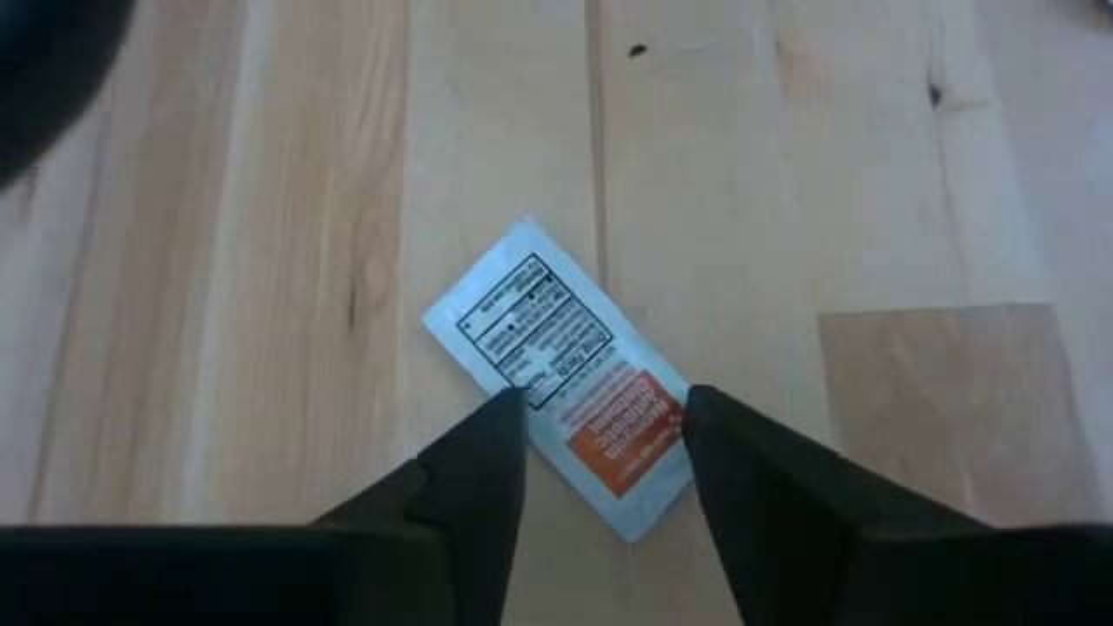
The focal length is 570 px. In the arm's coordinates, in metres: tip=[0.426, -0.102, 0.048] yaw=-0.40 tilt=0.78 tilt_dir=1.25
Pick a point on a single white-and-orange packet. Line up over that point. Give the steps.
Single white-and-orange packet: at (573, 372)
Spot straight below the gripper: (612, 416)
Offset right in the picture ≈ -0.006 m
Offset up in the picture ≈ 0.005 m
Picture right, in the arm's axes = (cos(yaw), sin(yaw)) = (cos(-0.40), sin(-0.40)) = (0.921, -0.389)
Picture up, in the arm's axes = (-sin(yaw), cos(yaw)) = (0.389, 0.921)
Move = offset right × picture right + offset up × picture up = -0.006 × (0.921, -0.389) + 0.005 × (0.389, 0.921) = (-0.004, 0.007) m
Target = tip + move = (0.426, -0.102) + (-0.004, 0.007) = (0.422, -0.095) m
Distance to move = √((-0.004)² + 0.007²) = 0.008 m
Lined up before the move (within 0.02 m)? 0.008 < 0.02, so yes
